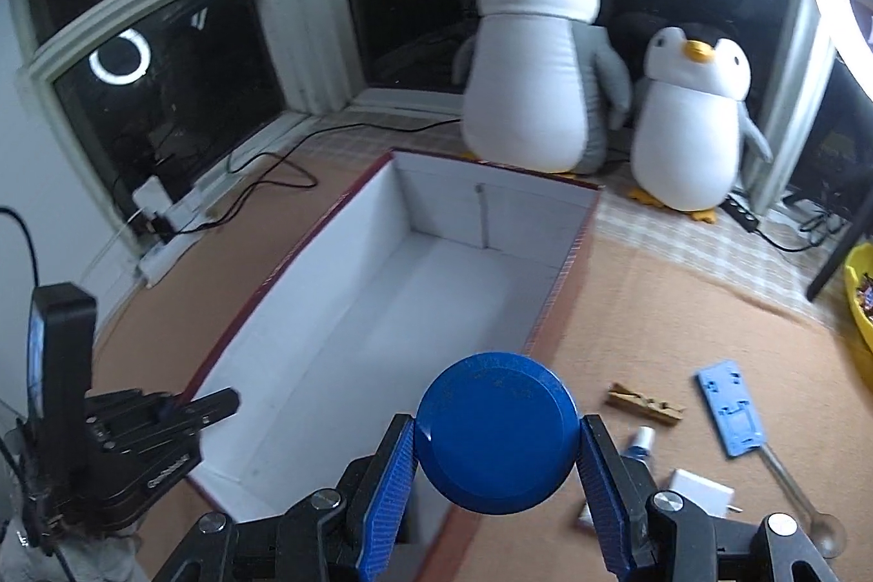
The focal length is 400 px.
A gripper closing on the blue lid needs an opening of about 48 mm.
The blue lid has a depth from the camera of 112 mm.
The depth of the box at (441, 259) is 378 mm.
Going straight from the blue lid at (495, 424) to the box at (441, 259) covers 286 mm.
